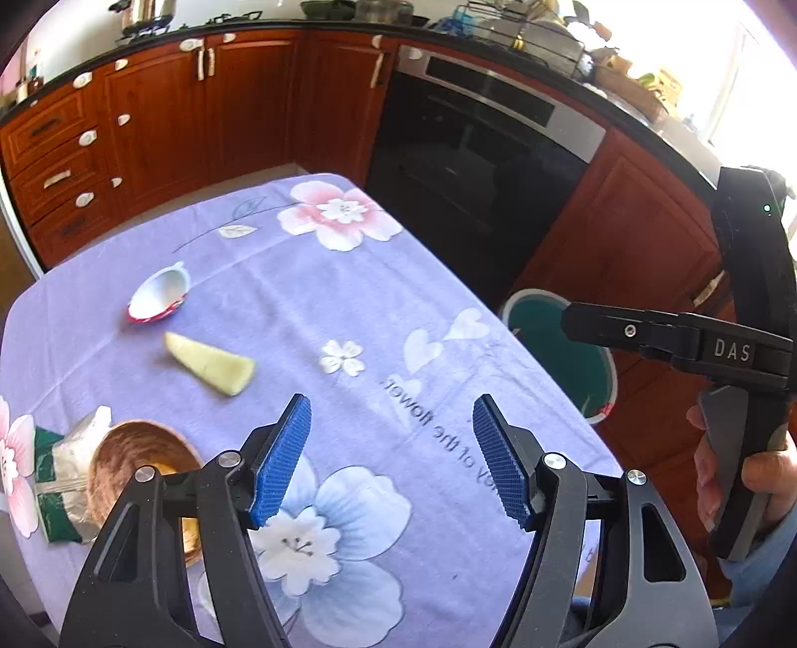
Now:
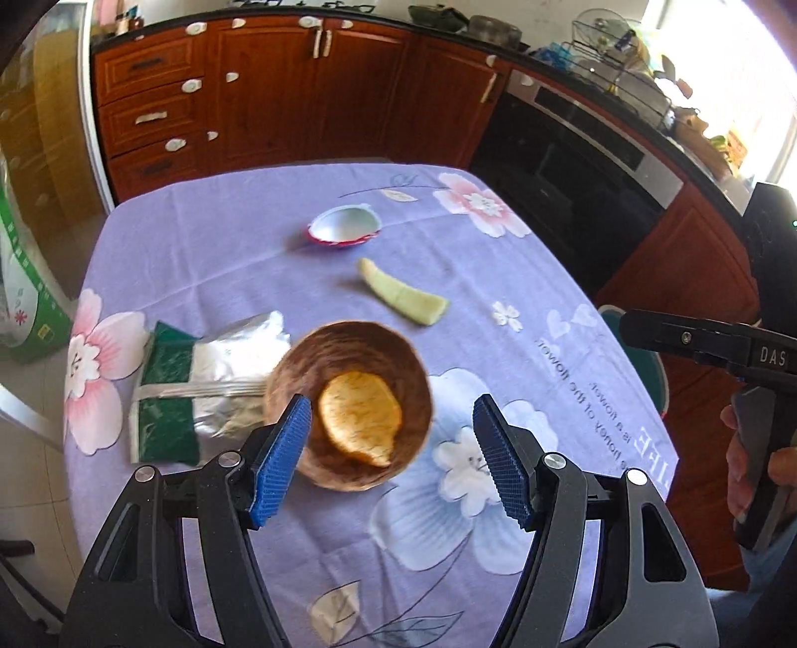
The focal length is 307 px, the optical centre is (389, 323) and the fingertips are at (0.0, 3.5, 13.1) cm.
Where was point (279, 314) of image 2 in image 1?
[106, 408]
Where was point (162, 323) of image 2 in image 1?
[39, 426]
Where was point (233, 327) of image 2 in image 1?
[77, 426]
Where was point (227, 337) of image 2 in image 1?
[70, 439]
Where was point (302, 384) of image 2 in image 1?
[121, 477]
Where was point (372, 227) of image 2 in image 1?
[182, 290]
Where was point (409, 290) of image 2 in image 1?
[218, 355]
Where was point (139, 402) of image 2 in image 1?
[37, 496]
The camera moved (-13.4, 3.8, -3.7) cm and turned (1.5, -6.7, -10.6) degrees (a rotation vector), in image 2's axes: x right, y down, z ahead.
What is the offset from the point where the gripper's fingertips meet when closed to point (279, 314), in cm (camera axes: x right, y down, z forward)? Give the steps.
Same point in image 1: (106, 408)
Lens distortion: too large to triangulate
Estimated depth ≈ 22.1 cm
Right of the camera ≈ -8.3 cm
Down from the camera ≈ -0.6 cm
From the fingertips = (right, down, depth) - fingertips = (-8.3, -0.6, 22.1) - (0.0, 3.5, 13.1) = (-8.3, -4.1, 9.0) cm
Between the fingers? no
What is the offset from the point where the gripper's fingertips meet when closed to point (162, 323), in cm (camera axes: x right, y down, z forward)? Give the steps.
Same point in image 1: (39, 426)
Lens distortion: too large to triangulate
Estimated depth ≈ 18.4 cm
Right of the camera ≈ -17.0 cm
Down from the camera ≈ 0.0 cm
From the fingertips = (right, down, depth) - fingertips = (-17.0, 0.0, 18.4) - (0.0, 3.5, 13.1) = (-17.0, -3.5, 5.3) cm
Between the fingers? no
